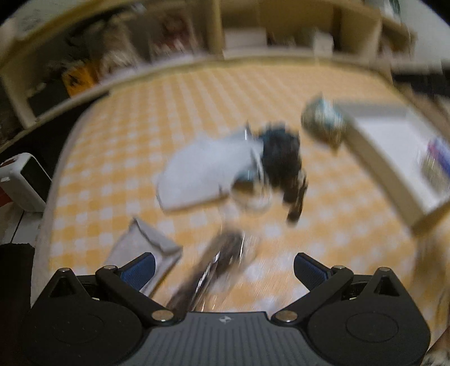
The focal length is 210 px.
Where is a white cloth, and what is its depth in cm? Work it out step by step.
Position in the image: (202, 172)
Edges: (158, 183), (260, 154)
Size in the image = √((260 - 158)² + (183 - 154)²) = 106 px
Actual size ≈ 15.3 cm
Depth = focal length × actual size / size in the image = 210 × 15.3 / 106 = 30.3 cm
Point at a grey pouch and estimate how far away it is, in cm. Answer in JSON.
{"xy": [141, 238], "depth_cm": 23.1}
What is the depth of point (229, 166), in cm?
29.4
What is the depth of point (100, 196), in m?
0.273
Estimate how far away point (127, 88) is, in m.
0.530
